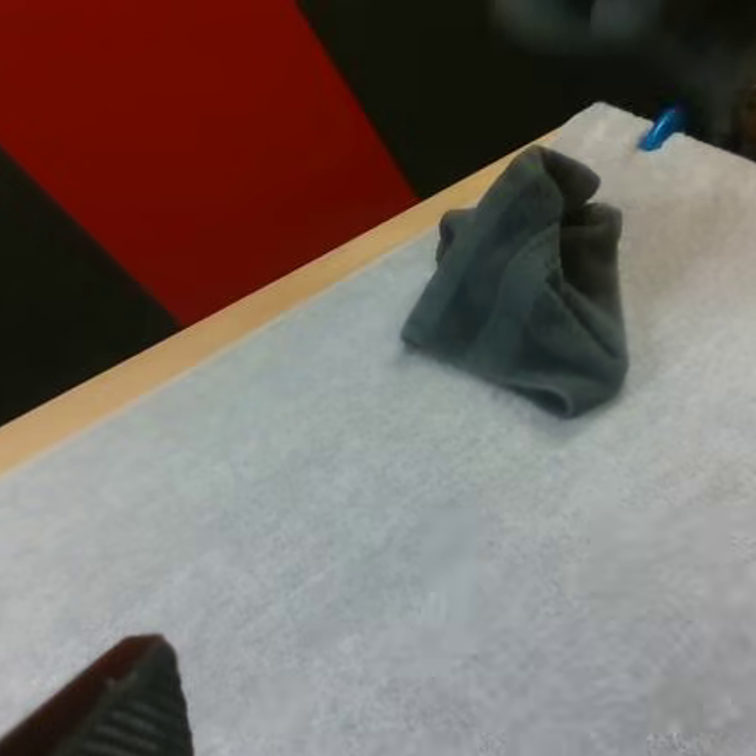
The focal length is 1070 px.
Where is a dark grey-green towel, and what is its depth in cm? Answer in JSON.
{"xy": [517, 309], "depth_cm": 56.4}
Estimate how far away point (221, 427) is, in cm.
59.2
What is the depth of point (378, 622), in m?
0.48
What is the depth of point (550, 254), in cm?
53.9
